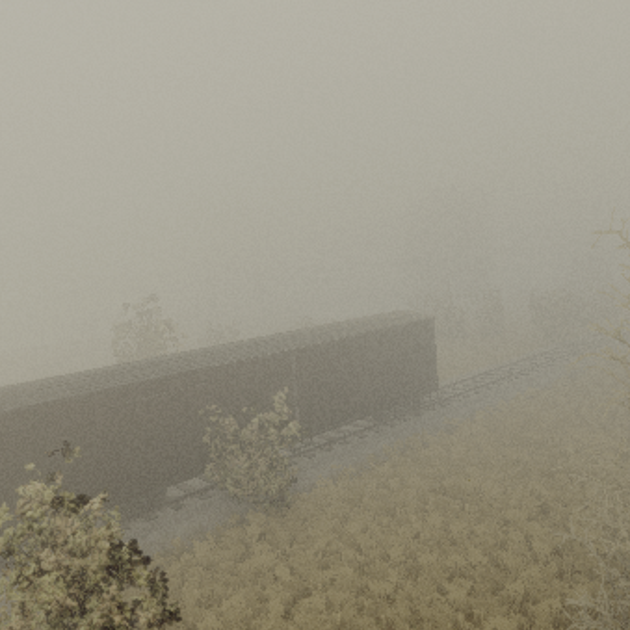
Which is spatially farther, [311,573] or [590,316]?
[590,316]

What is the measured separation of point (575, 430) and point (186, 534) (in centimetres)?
1746

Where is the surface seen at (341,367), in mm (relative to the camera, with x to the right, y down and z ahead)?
(1053, 2154, 25280)

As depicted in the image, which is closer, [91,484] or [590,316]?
[91,484]

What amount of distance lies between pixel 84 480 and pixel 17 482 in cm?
192

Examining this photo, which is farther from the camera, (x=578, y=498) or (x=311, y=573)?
(x=578, y=498)

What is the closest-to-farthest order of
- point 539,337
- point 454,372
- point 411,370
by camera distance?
point 411,370, point 454,372, point 539,337

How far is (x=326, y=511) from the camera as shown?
20992 mm

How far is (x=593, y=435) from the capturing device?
26166 millimetres

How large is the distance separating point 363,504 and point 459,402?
12.1 m

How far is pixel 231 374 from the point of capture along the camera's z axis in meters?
21.5

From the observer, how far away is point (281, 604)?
52.2 ft

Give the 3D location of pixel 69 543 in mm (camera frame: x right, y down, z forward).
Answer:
(-4255, 3933, 10472)

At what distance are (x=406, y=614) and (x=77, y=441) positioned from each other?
10225 millimetres

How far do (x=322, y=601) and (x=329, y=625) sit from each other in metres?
0.75

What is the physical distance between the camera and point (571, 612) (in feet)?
50.3

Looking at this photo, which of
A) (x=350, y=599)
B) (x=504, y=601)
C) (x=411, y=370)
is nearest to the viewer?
(x=504, y=601)

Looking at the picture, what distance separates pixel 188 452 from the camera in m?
20.4

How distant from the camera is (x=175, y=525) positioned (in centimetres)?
2008
